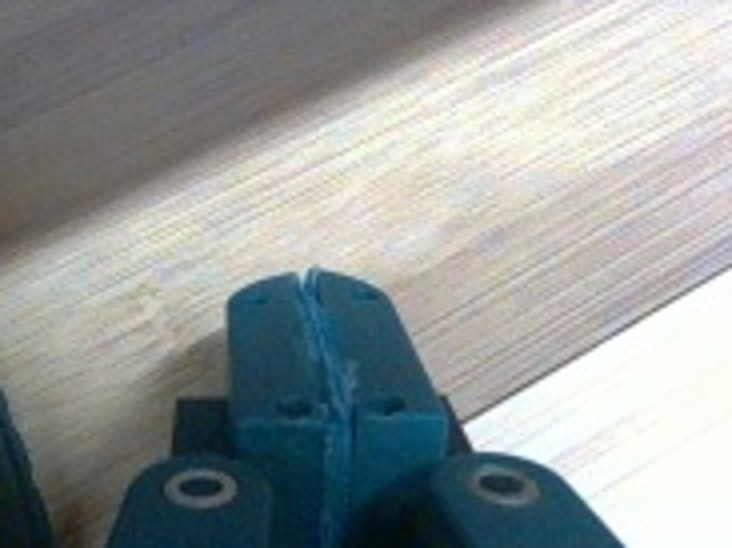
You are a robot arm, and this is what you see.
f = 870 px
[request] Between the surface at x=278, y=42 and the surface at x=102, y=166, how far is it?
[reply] 3.8 centimeters.
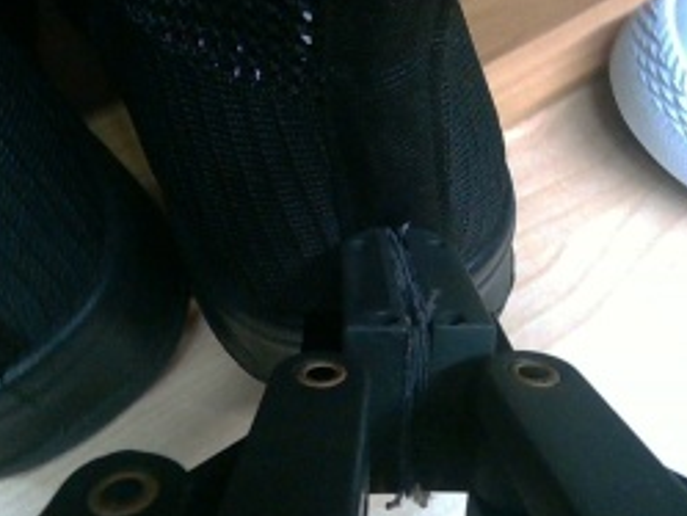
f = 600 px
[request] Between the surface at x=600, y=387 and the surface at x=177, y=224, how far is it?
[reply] 12.3 centimeters.
